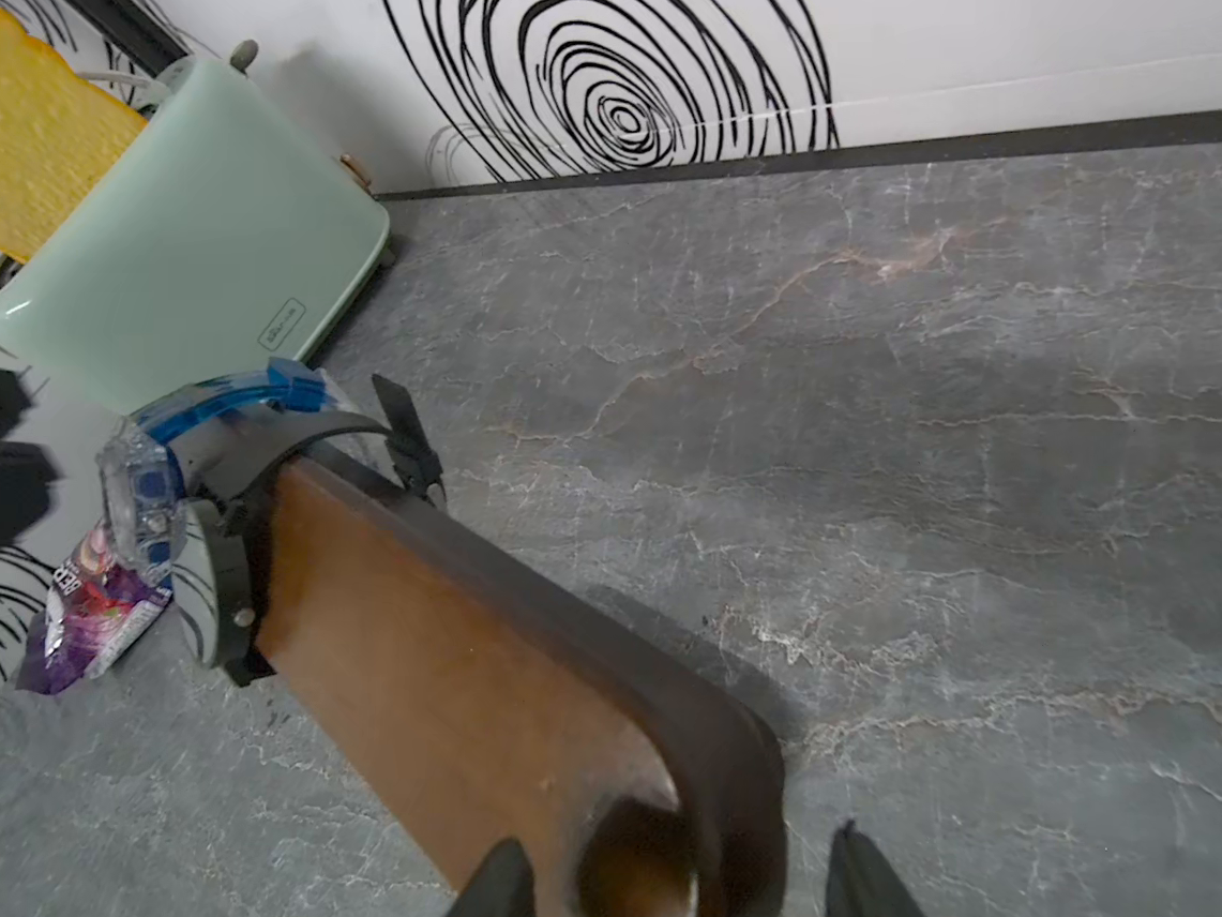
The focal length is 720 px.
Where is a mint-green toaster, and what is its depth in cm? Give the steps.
Pixel: (212, 254)
Edges: (86, 394), (303, 132)
Apparent size = √((303 - 86)² + (394 - 132)²) = 340 px
Real size ≈ 21.8 cm
Distance = focal length × real size / apparent size = 720 × 21.8 / 340 = 46.2 cm
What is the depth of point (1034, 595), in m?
0.232
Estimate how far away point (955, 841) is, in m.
0.211
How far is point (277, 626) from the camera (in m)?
0.165
